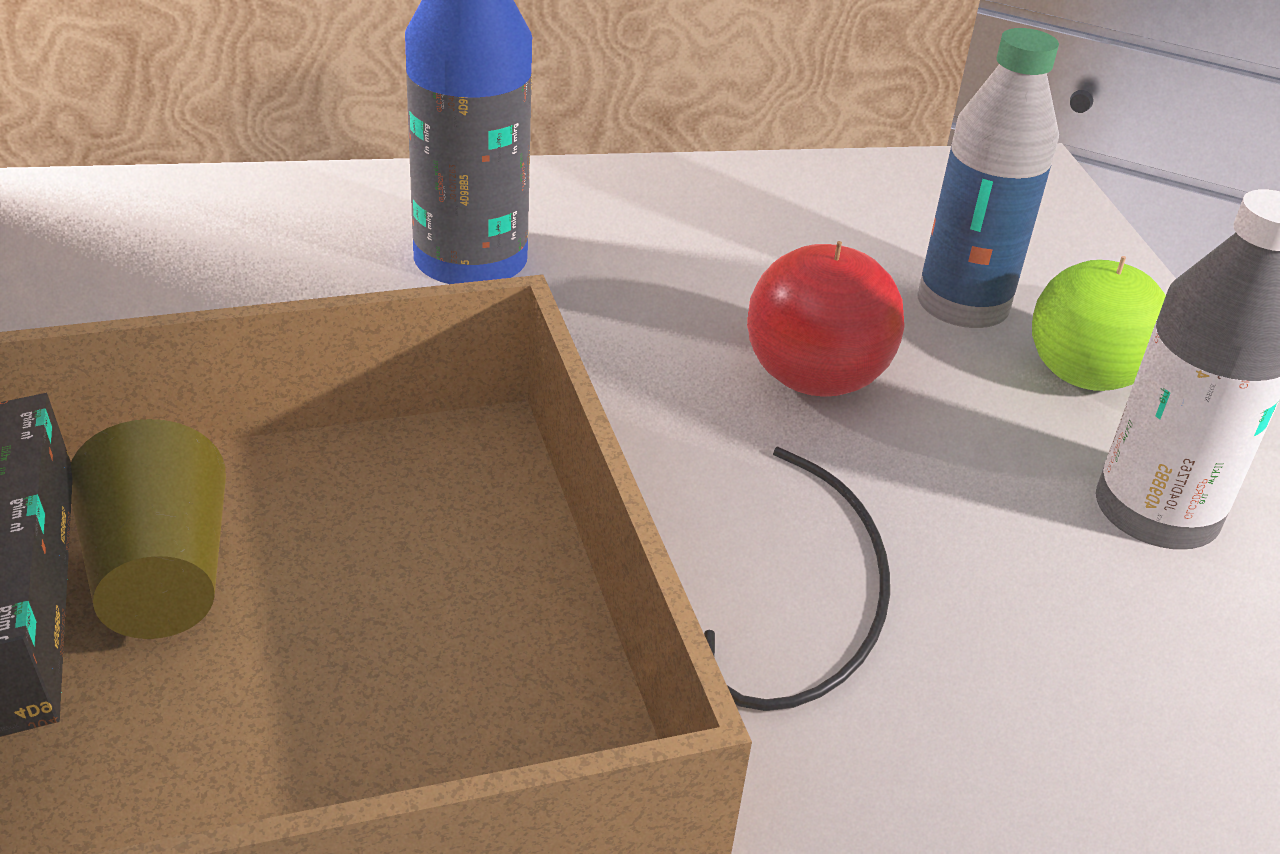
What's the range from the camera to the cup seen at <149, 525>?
around 56.8 cm

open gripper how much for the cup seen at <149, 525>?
around 5.7 cm

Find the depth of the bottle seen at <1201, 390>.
around 63.5 cm

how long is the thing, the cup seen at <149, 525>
around 9.4 cm

